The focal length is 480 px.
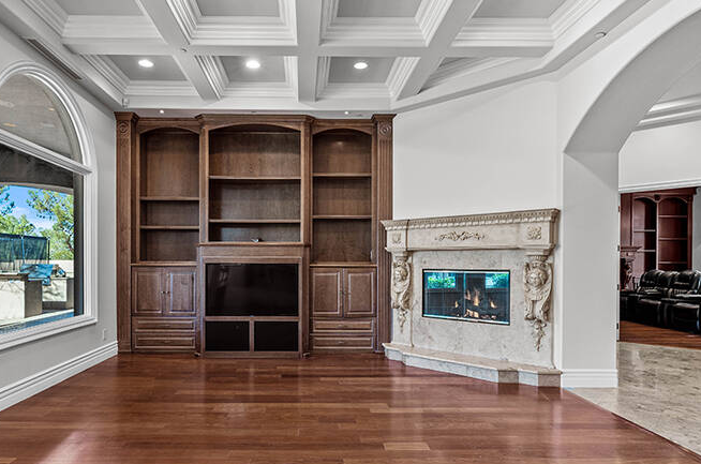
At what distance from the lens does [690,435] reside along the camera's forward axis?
322 cm

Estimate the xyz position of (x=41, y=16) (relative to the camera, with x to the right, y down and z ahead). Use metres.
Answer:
(-2.33, -1.59, 3.46)

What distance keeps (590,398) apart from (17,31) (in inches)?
210

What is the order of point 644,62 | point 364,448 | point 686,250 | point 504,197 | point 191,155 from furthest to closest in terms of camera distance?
1. point 686,250
2. point 191,155
3. point 504,197
4. point 644,62
5. point 364,448

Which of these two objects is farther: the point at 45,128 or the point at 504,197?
the point at 504,197

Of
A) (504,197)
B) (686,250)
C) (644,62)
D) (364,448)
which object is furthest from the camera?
(686,250)

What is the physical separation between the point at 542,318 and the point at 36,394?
14.7 ft

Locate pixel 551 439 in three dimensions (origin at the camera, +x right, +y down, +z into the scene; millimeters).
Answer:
(1229, 1320, 3072)

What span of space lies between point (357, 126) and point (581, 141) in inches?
96.5

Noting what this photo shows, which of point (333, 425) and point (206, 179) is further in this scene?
point (206, 179)

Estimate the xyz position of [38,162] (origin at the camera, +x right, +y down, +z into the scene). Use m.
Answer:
(-2.73, -0.59, 3.93)

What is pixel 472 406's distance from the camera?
12.3 feet

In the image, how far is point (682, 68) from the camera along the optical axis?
12.9 feet

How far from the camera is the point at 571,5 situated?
154 inches

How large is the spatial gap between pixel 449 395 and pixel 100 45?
412cm

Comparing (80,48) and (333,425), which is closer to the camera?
(333,425)

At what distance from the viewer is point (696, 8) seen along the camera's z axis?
3217 millimetres

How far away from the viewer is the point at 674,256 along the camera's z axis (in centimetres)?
1041

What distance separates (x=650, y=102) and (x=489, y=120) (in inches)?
53.1

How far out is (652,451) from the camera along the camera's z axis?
2908 mm

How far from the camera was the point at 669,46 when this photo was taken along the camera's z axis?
3637mm

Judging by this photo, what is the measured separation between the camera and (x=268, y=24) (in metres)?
3.98

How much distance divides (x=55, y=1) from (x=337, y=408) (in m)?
3.75
